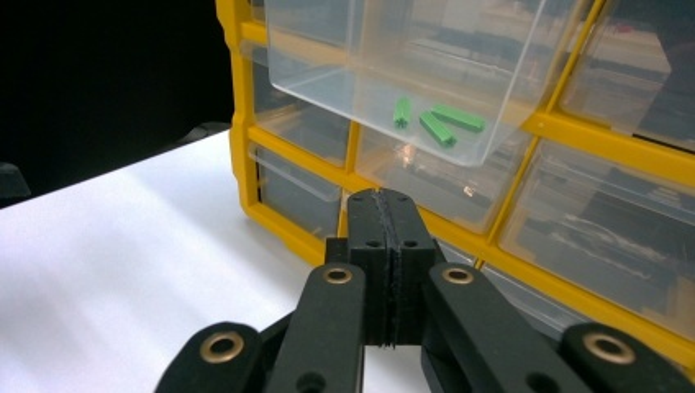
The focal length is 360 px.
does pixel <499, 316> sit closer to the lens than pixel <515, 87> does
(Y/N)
Y.

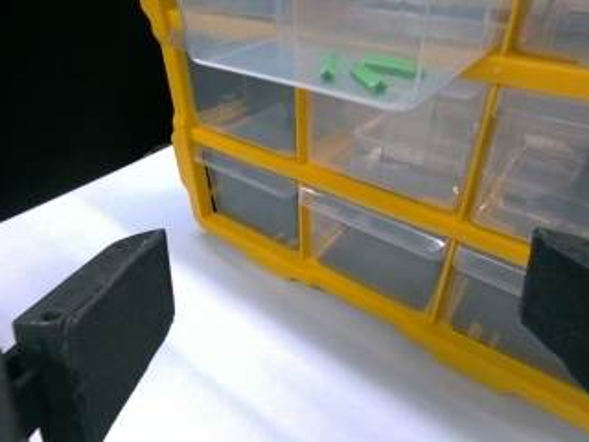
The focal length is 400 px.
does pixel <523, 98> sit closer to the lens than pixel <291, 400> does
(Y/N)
Y.

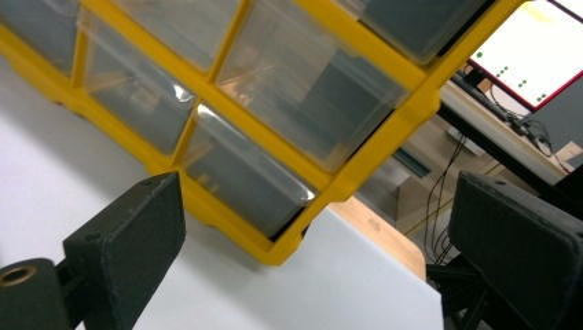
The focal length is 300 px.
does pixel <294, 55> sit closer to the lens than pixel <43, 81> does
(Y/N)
Y.

